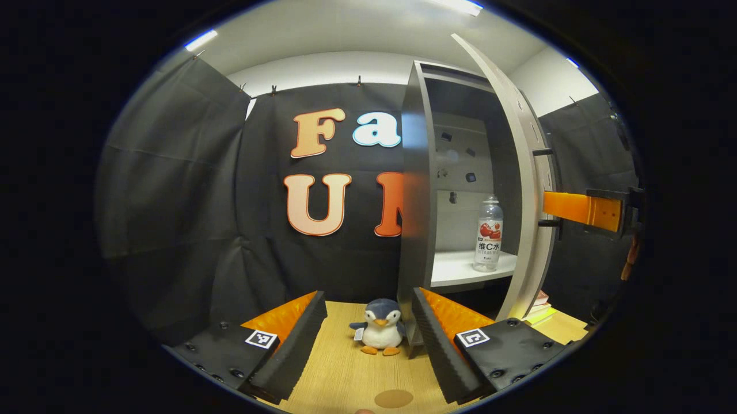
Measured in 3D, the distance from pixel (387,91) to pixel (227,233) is 1.188 metres.
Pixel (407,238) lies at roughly 0.544 metres from the camera.
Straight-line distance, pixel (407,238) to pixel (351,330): 0.449 metres.
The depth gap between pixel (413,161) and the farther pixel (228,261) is 0.188 metres.
